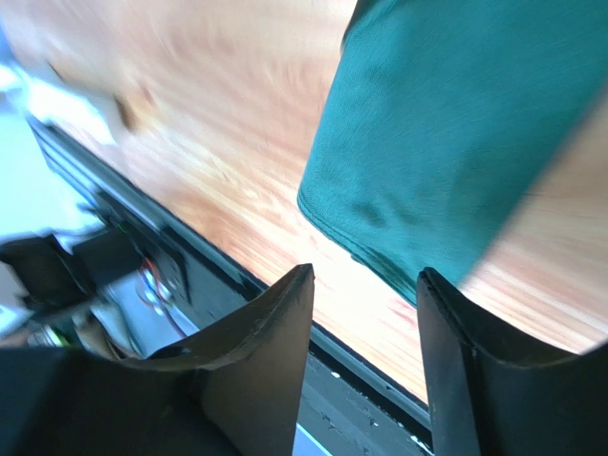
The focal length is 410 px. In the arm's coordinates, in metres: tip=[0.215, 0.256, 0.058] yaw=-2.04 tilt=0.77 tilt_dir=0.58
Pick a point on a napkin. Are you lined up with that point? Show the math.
Napkin: pixel (460, 123)
Going straight down, the gripper lands at: (431, 224)
Error right in the image ≈ 0.009 m
Error up in the image ≈ 0.046 m
Image right, in the arm's axes = (cos(yaw), sin(yaw)) = (cos(-2.04), sin(-2.04)) = (-0.452, -0.892)
Image up, in the arm's axes = (-sin(yaw), cos(yaw)) = (0.892, -0.452)
Move = error right * image right + error up * image up = 0.009 * (-0.452, -0.892) + 0.046 * (0.892, -0.452) = (0.037, -0.029) m
New position = tip + move = (0.215, 0.256) + (0.037, -0.029) = (0.252, 0.227) m
Length of the move = sqrt(0.037^2 + (-0.029)^2) = 0.047 m
Lined up (within 0.02 m)? 0.047 >= 0.02, so no
